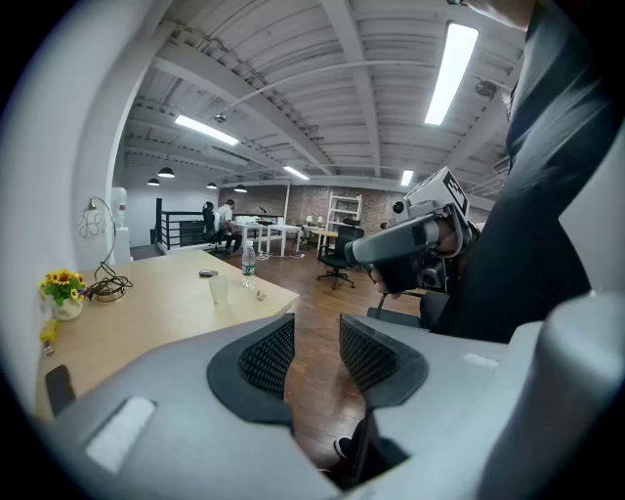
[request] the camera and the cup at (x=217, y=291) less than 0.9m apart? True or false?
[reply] True
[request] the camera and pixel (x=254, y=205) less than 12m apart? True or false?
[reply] True
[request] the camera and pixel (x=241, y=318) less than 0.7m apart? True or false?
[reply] True
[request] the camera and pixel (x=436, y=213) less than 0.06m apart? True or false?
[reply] False
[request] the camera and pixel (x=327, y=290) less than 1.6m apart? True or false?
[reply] False
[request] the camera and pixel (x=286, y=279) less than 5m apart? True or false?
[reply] True
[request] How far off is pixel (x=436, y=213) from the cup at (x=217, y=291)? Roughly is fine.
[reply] 0.7m
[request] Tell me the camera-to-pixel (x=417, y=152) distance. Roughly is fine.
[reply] 2.7m
